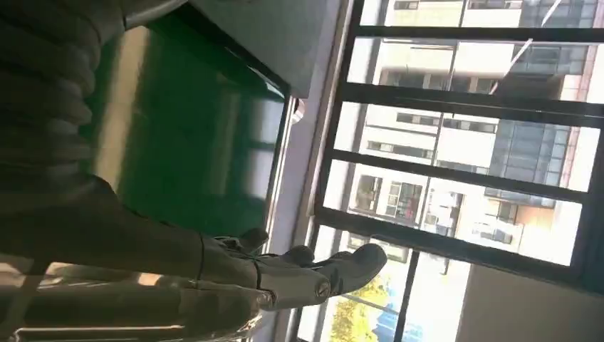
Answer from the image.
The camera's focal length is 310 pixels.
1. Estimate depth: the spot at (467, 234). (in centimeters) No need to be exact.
203 centimeters
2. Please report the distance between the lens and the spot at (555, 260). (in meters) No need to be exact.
1.80 meters
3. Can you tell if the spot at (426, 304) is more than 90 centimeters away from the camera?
Yes
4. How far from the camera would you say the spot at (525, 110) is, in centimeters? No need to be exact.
202 centimeters
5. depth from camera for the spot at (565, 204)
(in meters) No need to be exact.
1.84 meters
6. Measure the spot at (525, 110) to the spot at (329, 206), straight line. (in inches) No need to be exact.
59 inches
